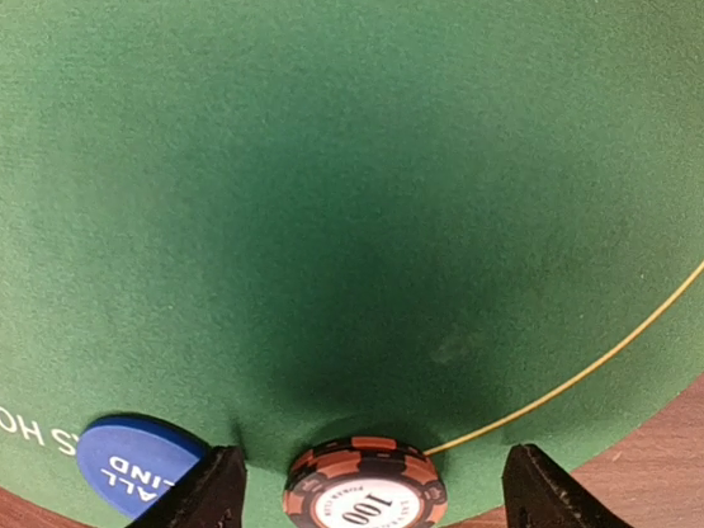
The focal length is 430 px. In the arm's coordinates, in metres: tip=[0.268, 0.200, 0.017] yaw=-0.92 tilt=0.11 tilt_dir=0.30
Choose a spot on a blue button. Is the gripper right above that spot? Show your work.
Blue button: pixel (131, 456)
Spot straight below the gripper: (374, 474)
Error right in the image ~ -0.063 m
Error up in the image ~ -0.001 m
Image right, in the arm's axes = (cos(yaw), sin(yaw)) = (cos(-0.92), sin(-0.92)) = (0.606, -0.796)
Image up, in the arm's axes = (-sin(yaw), cos(yaw)) = (0.796, 0.606)
Move = error right * image right + error up * image up = -0.063 * (0.606, -0.796) + (-0.001) * (0.796, 0.606) = (-0.039, 0.050) m
New position = tip + move = (0.268, 0.200) + (-0.039, 0.050) = (0.229, 0.250) m
Length of the move = sqrt((-0.039)**2 + 0.050**2) = 0.063 m
Lined up (within 0.02 m)? 0.063 >= 0.02, so no
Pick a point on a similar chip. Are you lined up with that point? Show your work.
Similar chip: pixel (359, 493)
Spot straight below the gripper: (374, 474)
Error right in the image ~ -0.004 m
Error up in the image ~ -0.003 m
Image right, in the arm's axes = (cos(yaw), sin(yaw)) = (cos(-0.92), sin(-0.92)) = (0.606, -0.796)
Image up, in the arm's axes = (-sin(yaw), cos(yaw)) = (0.796, 0.606)
Move = error right * image right + error up * image up = -0.004 * (0.606, -0.796) + (-0.003) * (0.796, 0.606) = (-0.005, 0.001) m
New position = tip + move = (0.268, 0.200) + (-0.005, 0.001) = (0.263, 0.201) m
Length of the move = sqrt((-0.005)**2 + 0.001**2) = 0.005 m
Lined up (within 0.02 m)? 0.005 < 0.02, so yes
